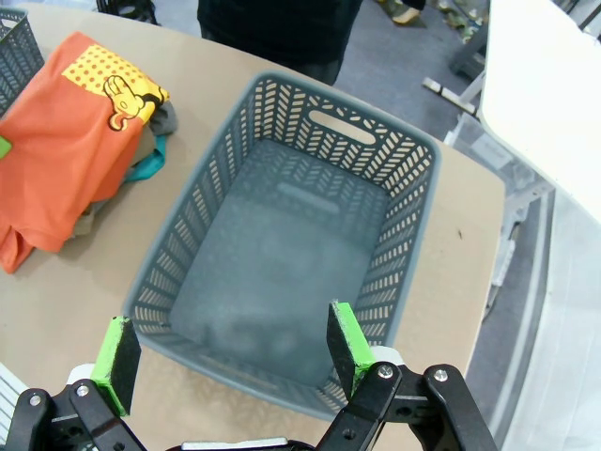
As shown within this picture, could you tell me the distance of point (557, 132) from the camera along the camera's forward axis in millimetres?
589

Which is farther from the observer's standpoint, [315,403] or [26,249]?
[26,249]

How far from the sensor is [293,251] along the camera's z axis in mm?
405

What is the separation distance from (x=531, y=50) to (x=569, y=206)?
1.144 metres

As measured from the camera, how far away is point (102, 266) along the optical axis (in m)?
0.368

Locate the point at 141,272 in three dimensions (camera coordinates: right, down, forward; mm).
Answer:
(-128, 32, 252)

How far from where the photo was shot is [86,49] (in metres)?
0.315

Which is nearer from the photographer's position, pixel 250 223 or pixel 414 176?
pixel 414 176

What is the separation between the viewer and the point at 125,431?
2.66 inches

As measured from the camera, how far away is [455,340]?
0.403 metres

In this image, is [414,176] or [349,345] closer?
[349,345]

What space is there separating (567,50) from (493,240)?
35.90 inches

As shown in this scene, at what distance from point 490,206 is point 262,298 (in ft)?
1.221

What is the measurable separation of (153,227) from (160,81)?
0.237 metres

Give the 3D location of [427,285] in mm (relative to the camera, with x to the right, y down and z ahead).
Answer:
(166, 68, 421)

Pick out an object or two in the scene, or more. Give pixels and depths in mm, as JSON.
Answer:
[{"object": "orange-red T-shirt", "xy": [66, 141], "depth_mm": 302}]

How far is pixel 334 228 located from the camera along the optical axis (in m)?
0.421

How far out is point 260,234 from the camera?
0.405 metres
